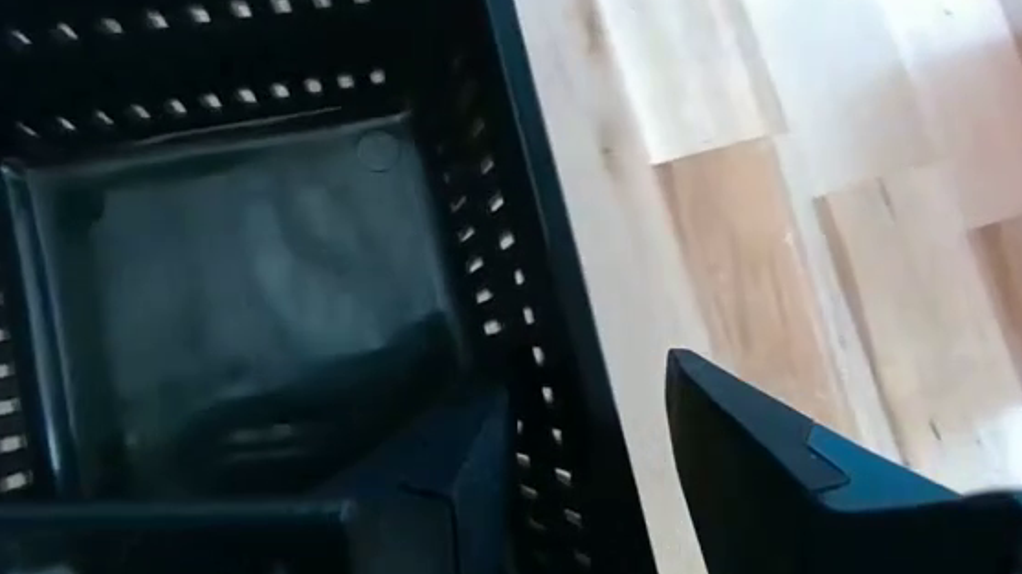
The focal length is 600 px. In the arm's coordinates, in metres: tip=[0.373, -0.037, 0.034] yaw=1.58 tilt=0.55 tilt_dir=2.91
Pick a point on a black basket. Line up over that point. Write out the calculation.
Black basket: at (188, 76)
Spot straight below the gripper: (600, 375)
Gap right in the image: about -0.087 m
Gap up in the image: about 0.067 m
Image right, in the arm's axes = (cos(yaw), sin(yaw)) = (cos(1.58), sin(1.58)) = (-0.009, 1.000)
Image up, in the arm's axes = (-sin(yaw), cos(yaw)) = (-1.000, -0.009)
Move = gap right * image right + gap up * image up = -0.087 * (-0.009, 1.000) + 0.067 * (-1.000, -0.009) = (-0.066, -0.088) m
Target = tip + move = (0.373, -0.037) + (-0.066, -0.088) = (0.307, -0.125) m
Length of the move = sqrt((-0.066)^2 + (-0.088)^2) = 0.110 m
Lined up before the move (within 0.02 m)? 0.110 >= 0.02, so no
